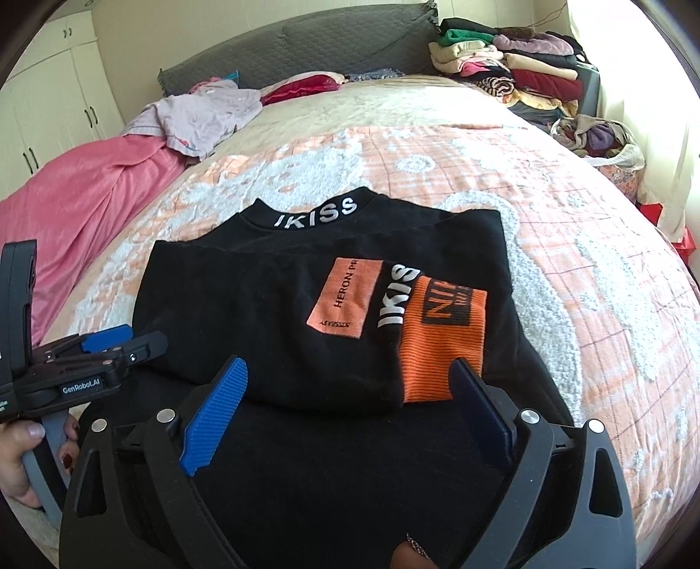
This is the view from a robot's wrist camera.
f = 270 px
How far does the camera sit from the spot at [313, 226]? (Unit: inches)
About 10.9 inches from the camera.
How far does the camera sit from the spot at [276, 190]? (Unit: inches)
About 14.9 inches from the camera.
How far does the camera sit from the spot at [347, 492]? (Unit: inches)
About 4.6 inches from the camera.
How far does the camera sit from the spot at [131, 187]? (Unit: inches)
About 19.4 inches from the camera.
How far does the camera sit from the spot at [172, 97]? (Unit: inches)
About 24.6 inches from the camera.
How far does the camera sit from the spot at [491, 452]? (Unit: inches)
About 2.6 inches from the camera.
Depth of the spot at [428, 72] from the viewer? (Unit: inches)
Roughly 53.1 inches from the viewpoint.
